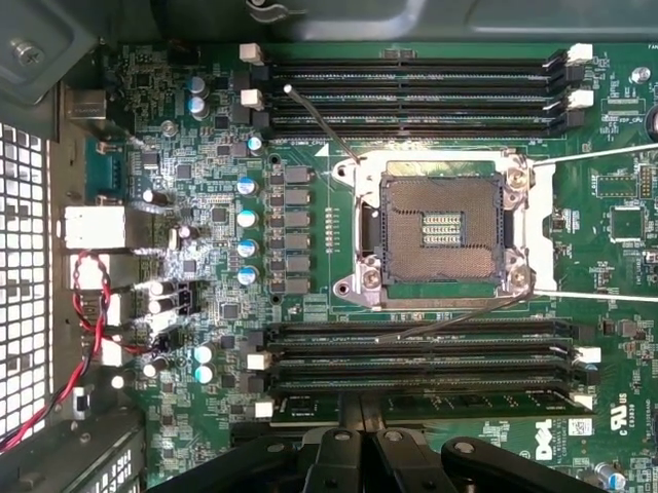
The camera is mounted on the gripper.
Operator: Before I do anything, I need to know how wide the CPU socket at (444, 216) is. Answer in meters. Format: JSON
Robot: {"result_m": 0.087}
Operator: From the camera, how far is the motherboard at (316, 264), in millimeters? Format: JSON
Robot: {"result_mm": 196}
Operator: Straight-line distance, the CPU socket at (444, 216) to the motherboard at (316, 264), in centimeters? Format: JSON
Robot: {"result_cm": 6.7}
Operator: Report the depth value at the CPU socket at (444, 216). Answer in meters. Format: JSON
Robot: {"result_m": 0.196}
